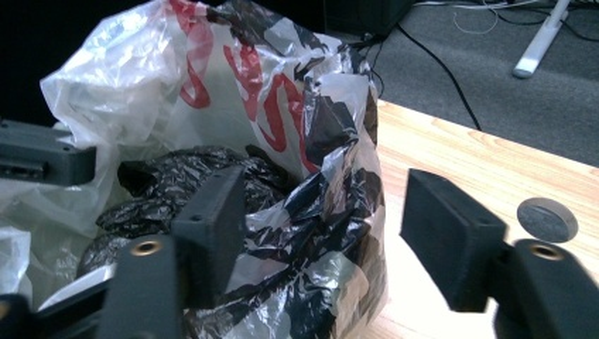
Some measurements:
> Is the gap between the camera and the small round disc at <548, 218> smaller than 70 cm?
yep
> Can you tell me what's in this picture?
A crumpled plastic bag with black, white and red markings sits on a light wooden desk, with dark gripper parts in the foreground and cables on a grey carpet behind.
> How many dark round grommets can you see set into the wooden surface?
There is one dark round grommet in the wooden surface.
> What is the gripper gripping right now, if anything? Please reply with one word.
Nothing
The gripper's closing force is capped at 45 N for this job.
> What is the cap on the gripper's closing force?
The closing force is capped at 45 N.
> How far is the surface at <123, 312> from where the picture was taken? (Unit: cm)
5.0 cm or so.
